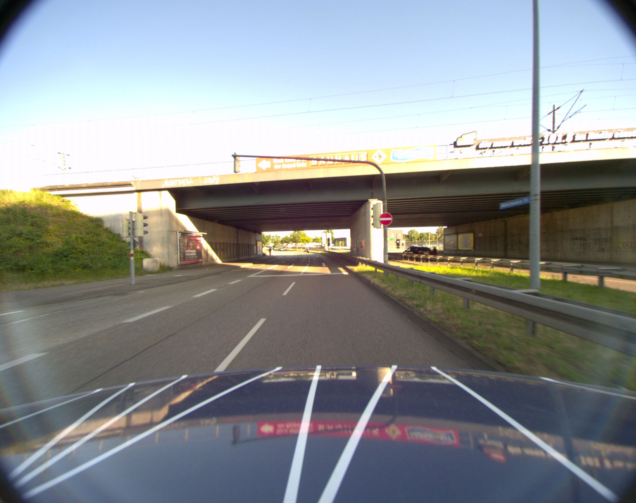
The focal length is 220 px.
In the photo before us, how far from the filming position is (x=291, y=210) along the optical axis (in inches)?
802

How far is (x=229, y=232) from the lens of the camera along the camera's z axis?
94.4 ft

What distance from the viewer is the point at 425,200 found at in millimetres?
17113

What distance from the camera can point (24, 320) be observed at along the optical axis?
620cm

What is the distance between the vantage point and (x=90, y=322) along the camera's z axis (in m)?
5.81

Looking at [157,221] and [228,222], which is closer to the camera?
[157,221]

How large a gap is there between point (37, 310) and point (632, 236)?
1328 inches

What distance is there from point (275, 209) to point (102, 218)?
43.7 feet

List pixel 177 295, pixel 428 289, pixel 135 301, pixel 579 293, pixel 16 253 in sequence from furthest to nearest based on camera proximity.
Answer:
1. pixel 16 253
2. pixel 177 295
3. pixel 135 301
4. pixel 579 293
5. pixel 428 289

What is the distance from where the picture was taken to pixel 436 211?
22.7 metres

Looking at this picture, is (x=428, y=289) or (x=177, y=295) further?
(x=177, y=295)

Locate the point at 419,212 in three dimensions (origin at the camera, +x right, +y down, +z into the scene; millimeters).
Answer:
(11328, -4662, 25322)

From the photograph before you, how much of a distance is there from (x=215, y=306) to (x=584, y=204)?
3069 centimetres

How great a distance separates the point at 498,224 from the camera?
2850cm

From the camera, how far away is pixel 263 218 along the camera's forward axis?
2502 centimetres

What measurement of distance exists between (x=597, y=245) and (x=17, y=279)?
38.0 metres

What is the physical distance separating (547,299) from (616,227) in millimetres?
21652

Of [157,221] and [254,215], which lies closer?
[157,221]

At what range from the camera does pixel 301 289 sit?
9.64m

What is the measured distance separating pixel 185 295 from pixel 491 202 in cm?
2258

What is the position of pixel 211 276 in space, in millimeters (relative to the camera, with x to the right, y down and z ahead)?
(-7593, 1592, 15805)

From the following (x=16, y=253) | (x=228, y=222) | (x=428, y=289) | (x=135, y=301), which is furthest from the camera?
(x=228, y=222)

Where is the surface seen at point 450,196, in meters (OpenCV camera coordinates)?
(9.35, -4.10, 15.91)
